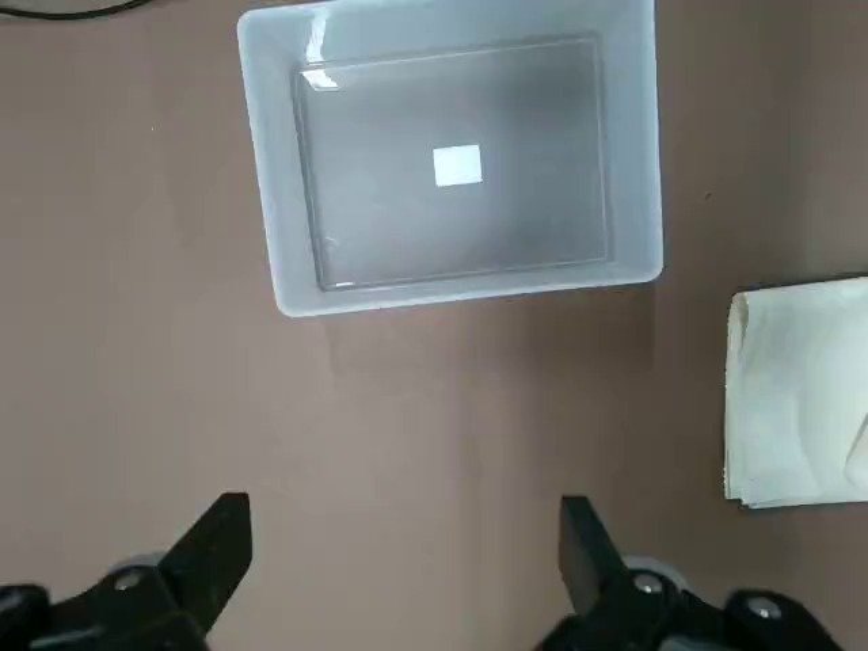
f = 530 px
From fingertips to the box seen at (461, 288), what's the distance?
0.330 meters
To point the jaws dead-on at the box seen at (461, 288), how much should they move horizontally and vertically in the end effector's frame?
0.025 meters right and 0.050 meters up
